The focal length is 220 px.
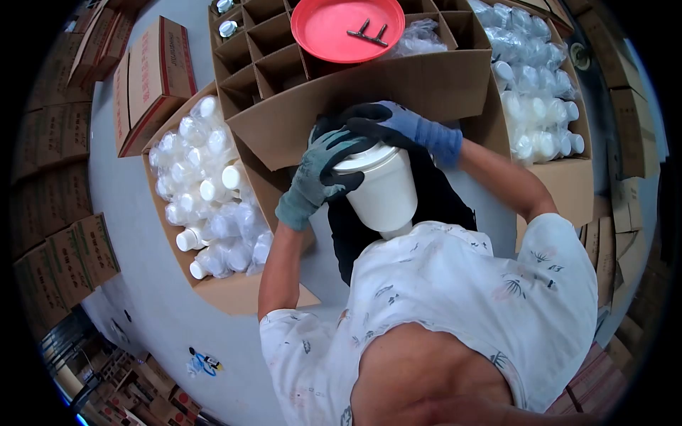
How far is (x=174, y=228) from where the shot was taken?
73.0cm

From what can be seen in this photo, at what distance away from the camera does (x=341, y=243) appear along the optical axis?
534 millimetres

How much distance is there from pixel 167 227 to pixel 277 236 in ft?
2.479

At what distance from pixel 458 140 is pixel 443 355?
0.810 ft

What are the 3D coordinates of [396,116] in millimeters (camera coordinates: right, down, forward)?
(72, -125, 259)

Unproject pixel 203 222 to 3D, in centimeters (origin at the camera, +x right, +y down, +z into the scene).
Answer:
(-51.8, 3.9, 69.8)

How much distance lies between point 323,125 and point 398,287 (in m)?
0.270

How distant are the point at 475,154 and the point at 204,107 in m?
0.770

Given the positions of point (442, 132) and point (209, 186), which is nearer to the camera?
point (442, 132)

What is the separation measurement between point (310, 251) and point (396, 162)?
28.27 inches

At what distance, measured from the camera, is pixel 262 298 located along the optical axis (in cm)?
33.4

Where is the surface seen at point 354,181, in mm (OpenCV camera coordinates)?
(16, -36, 262)

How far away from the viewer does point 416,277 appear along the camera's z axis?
0.253m

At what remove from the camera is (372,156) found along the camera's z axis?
11.34 inches

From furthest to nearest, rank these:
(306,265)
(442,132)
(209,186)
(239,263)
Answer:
1. (306,265)
2. (239,263)
3. (209,186)
4. (442,132)

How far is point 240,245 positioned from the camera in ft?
2.389

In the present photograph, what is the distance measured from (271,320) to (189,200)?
2.031 feet

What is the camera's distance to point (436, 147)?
0.849 feet

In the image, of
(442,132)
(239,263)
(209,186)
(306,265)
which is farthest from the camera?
(306,265)

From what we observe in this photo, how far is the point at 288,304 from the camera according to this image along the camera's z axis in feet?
1.143

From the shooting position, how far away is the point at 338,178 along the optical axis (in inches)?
10.84

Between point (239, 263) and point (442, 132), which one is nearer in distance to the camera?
point (442, 132)

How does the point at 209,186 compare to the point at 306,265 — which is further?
the point at 306,265
